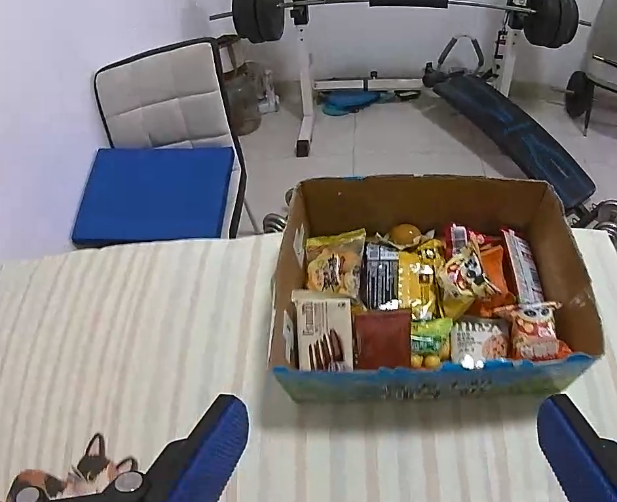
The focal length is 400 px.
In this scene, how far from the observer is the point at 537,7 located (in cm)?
130.4

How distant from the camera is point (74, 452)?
17.27 inches

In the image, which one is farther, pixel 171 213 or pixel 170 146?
pixel 170 146

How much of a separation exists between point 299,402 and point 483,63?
2016 millimetres

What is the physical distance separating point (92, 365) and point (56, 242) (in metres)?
0.537

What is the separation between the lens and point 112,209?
0.977m

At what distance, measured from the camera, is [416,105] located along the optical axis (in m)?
2.053

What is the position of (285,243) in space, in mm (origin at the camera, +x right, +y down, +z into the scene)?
(-26, -9, 457)

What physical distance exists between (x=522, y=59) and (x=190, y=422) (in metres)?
2.335

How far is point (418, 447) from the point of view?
15.32 inches

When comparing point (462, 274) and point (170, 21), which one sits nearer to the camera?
point (462, 274)

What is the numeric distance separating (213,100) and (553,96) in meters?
2.024

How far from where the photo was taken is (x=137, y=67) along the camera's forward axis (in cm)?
97.9

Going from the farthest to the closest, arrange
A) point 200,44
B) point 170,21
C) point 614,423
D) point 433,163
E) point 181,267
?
point 433,163, point 170,21, point 200,44, point 181,267, point 614,423

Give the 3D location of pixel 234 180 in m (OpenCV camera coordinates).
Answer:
(-0.220, -0.206, 1.162)

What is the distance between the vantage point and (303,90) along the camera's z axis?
191.5cm

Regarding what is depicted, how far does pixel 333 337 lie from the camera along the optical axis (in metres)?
0.427

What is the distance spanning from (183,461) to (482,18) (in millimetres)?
2177

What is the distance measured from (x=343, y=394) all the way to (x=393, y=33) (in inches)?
76.42

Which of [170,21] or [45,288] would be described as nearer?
[45,288]

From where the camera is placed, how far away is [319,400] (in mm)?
427

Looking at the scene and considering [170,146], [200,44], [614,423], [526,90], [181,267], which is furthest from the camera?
[526,90]

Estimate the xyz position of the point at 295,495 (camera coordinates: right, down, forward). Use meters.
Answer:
(-0.025, 0.260, 0.378)
